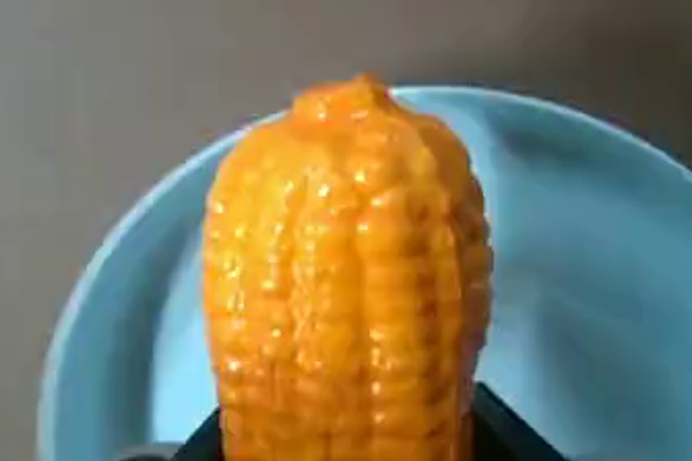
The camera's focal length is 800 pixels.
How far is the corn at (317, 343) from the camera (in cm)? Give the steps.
Actual size ≈ 3.8 cm
Endpoints: (207, 343), (482, 343)
Apparent size = 482 - 207 = 275 px
Distance = focal length * actual size / apparent size = 800 * 3.8 / 275 = 11.1 cm
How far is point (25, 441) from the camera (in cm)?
23.0
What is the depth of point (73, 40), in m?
0.207
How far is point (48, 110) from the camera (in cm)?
21.1
